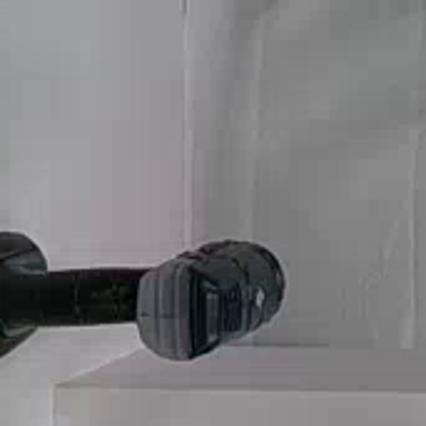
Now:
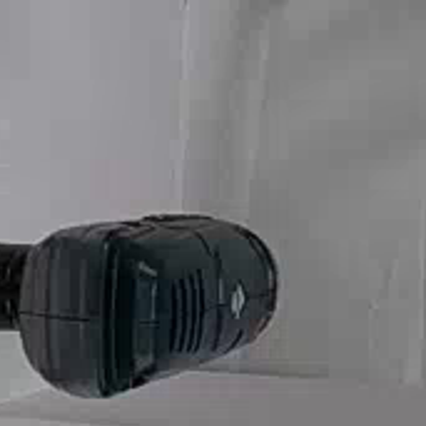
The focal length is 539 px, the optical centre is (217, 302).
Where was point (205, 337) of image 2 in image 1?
[243, 322]
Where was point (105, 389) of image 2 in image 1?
[193, 355]
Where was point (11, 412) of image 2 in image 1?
[85, 385]
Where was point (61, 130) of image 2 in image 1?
[99, 157]
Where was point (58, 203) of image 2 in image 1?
[100, 216]
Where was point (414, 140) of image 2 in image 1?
[399, 129]
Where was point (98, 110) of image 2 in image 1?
[123, 132]
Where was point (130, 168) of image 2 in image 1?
[149, 175]
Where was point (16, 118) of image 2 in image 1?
[70, 155]
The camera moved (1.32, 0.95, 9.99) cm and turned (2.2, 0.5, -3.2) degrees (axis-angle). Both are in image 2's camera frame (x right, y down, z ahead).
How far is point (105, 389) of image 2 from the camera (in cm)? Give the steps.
Match in image 1: (193, 355)
Lens distortion: small
Corrected for the turn = (193, 355) rotated by (-2.2, -0.5, 3.2) degrees = (185, 374)
Disparity in x = 185 − 105 = 80 px
Pixels from centre = 185 − 217 = -32 px
Depth = (focal length × move right − pixels from centre × move ahead) / disparity = (539 × 1.32 − (-32) × 9.99) / 80 = (711.48 − (-319.68)) / 80 = 1031.16 / 80 = 12.9 cm
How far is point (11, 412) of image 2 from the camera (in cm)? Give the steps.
Match in image 1: (85, 385)
Lens distortion: small
Corrected for the turn = (85, 385) rotated by (-2.2, -0.5, 3.2) degrees = (74, 399)
Disparity in x = 74 − 11 = 63 px
Pixels from centre = 74 − 217 = -143 px
Depth = (focal length × move right − pixels from centre × move ahead) / disparity = (539 × 1.32 − (-143) × 9.99) / 63 = (711.48 − (-1428.57)) / 63 = 2140.05 / 63 = 34.0 cm
